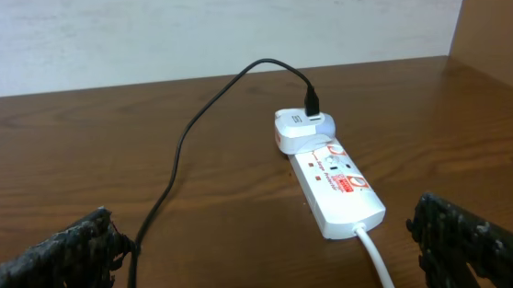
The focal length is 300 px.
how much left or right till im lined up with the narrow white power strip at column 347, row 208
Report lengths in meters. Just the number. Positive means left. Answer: -0.086
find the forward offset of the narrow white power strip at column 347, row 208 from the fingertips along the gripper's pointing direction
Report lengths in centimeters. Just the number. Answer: 14.9
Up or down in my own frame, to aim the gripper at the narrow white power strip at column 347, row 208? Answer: down
